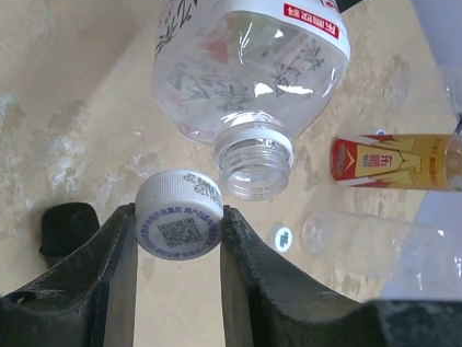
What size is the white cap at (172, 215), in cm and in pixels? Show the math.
Real span ≈ 2.7 cm
Opposite edges: (136, 215), (222, 215)
Span in pixels = 222 − 136 = 86 px
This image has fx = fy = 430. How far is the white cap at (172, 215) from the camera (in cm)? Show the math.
Depth = focal length × real span / span in pixels = 430 × 2.7 / 86 = 13.5 cm
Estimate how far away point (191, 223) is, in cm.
13.4
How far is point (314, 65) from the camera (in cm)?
17.4
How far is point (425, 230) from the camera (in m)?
0.417
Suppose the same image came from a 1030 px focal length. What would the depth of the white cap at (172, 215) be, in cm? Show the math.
Depth = focal length × real span / span in pixels = 1030 × 2.7 / 86 = 32.3 cm
